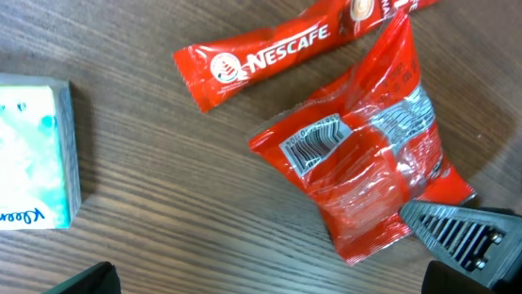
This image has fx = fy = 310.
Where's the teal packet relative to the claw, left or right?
Left for the teal packet.
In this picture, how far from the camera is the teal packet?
Roughly 14.2 cm.
